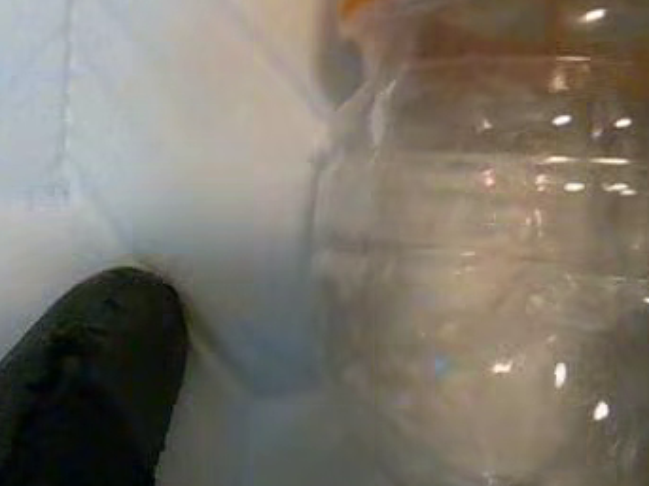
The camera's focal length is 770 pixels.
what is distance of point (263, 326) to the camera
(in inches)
Approx. 4.0 in.
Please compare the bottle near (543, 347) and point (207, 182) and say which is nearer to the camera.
The bottle near (543, 347).
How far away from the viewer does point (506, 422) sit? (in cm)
Approx. 7.5 cm.
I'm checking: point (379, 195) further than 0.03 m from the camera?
Yes.
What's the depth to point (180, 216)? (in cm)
Approx. 9.8 cm.
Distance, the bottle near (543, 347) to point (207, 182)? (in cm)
Approx. 4.7 cm.
